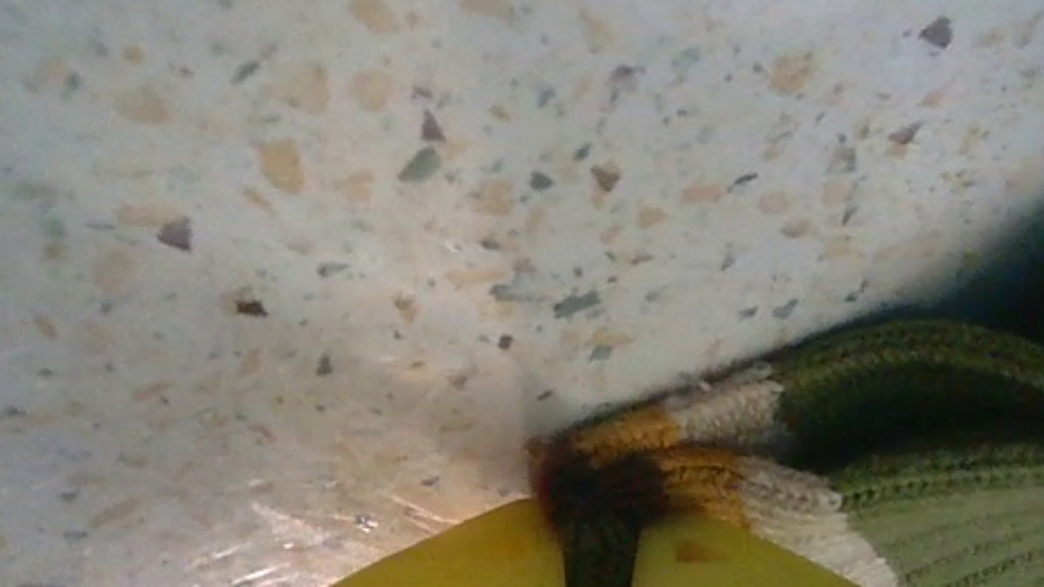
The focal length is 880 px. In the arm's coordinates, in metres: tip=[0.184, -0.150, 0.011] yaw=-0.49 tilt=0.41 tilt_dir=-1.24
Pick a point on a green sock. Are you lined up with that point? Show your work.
Green sock: at (1038, 477)
Spot straight below the gripper: (586, 513)
Offset right in the image ≈ 0.045 m
Offset up in the image ≈ 0.008 m
Image right, in the arm's axes = (cos(yaw), sin(yaw)) = (cos(-0.49), sin(-0.49)) = (0.882, -0.471)
Image up, in the arm's axes = (-sin(yaw), cos(yaw)) = (0.471, 0.882)
Move = offset right * image right + offset up * image up = 0.045 * (0.882, -0.471) + 0.008 * (0.471, 0.882) = (0.043, -0.014) m
Target = tip + move = (0.184, -0.150) + (0.043, -0.014) = (0.227, -0.164) m
Length of the move = sqrt(0.043^2 + (-0.014)^2) = 0.045 m
Lined up (within 0.02 m)? 0.045 >= 0.02, so no
